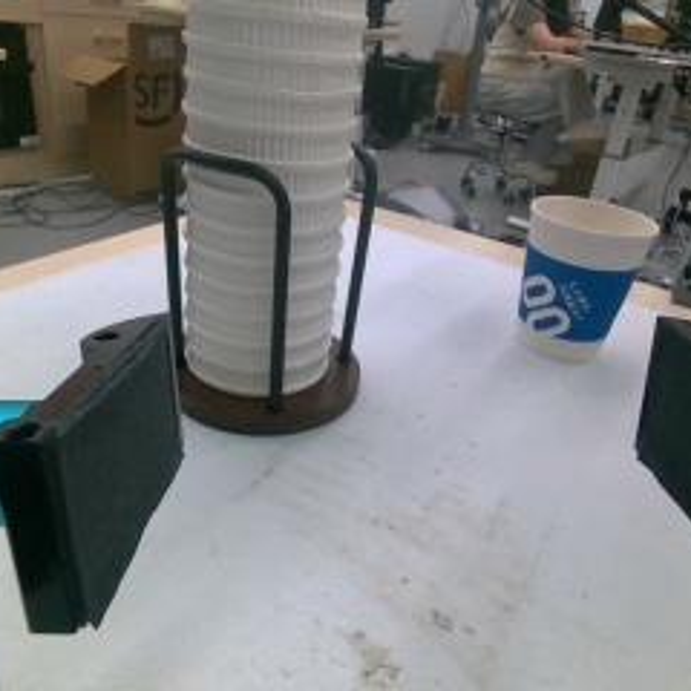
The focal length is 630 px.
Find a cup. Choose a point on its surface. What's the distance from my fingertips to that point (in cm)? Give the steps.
Where the fingertips would meet: at (407, 386), depth ≈ 11.4 cm
Cup: at (588, 237), depth ≈ 36.0 cm
Forward = object depth - fingertip depth = 36.0 - 11.4 = 24.6 cm
Right of the fingertips ≈ 12.5 cm
Down from the fingertips ≈ -6.9 cm
Straight-line distance = √(forward² + right² + down²) = √(24.6² + 12.5² + (-6.9)²) = 28.4 cm
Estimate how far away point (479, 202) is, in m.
3.148
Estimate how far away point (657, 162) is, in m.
3.092
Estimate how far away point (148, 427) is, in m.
0.089
